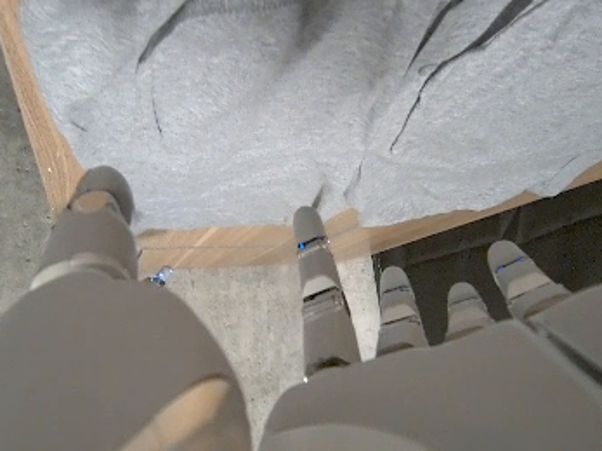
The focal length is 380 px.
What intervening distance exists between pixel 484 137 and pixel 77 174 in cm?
39.3

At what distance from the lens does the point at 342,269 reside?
1085mm

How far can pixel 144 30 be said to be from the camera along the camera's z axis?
20.1 cm

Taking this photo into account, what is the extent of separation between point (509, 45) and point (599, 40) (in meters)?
0.052

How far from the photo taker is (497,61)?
0.277 metres

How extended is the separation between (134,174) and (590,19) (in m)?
0.357

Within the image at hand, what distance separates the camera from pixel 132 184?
15.33 inches

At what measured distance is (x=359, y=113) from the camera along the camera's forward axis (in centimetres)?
32.8

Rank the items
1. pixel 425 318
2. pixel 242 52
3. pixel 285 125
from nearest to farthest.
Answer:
pixel 242 52 → pixel 285 125 → pixel 425 318

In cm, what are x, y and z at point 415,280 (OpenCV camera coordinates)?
(26.7, 12.1, 91.5)

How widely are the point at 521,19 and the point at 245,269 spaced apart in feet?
2.615

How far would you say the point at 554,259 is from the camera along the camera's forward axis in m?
0.645

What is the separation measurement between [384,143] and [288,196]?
149 millimetres

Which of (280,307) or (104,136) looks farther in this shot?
(280,307)

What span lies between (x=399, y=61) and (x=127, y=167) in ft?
0.811

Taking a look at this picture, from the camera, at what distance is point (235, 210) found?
0.508 m

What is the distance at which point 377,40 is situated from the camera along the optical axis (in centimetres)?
24.9

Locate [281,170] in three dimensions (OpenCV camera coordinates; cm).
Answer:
(-2.1, -5.1, 40.4)

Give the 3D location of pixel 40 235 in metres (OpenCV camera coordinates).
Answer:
(-0.619, 0.022, 0.879)

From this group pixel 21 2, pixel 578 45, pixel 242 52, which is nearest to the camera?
pixel 21 2

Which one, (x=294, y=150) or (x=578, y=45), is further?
(x=294, y=150)

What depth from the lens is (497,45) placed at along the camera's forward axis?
262mm

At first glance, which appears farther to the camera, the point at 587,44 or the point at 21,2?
the point at 587,44
